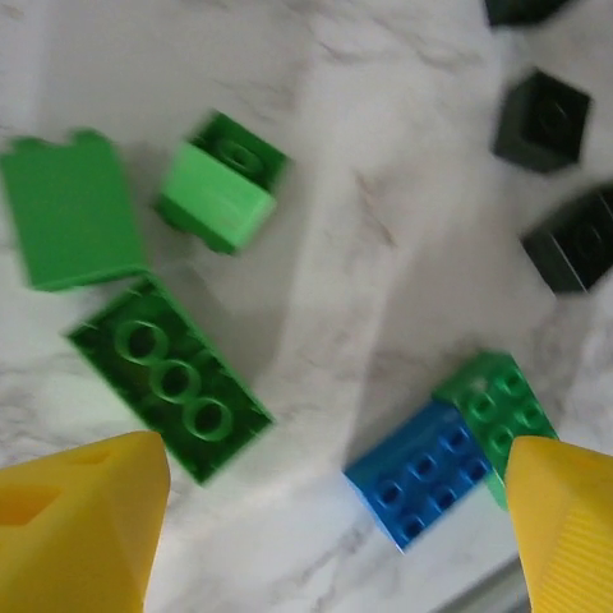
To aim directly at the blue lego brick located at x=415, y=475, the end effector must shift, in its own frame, down.
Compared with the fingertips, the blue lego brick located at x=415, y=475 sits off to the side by 2.8 cm right.
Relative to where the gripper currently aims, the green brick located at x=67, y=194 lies 7.6 cm left and 3.1 cm up.
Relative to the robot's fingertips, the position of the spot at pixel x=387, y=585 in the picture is lower.
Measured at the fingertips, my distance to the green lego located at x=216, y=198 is 9.7 cm.
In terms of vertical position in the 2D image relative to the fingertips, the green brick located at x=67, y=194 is further up.
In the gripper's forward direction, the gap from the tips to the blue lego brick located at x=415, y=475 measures 5.8 cm.
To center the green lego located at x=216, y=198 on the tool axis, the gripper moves 3.9 cm left and 2.4 cm up.
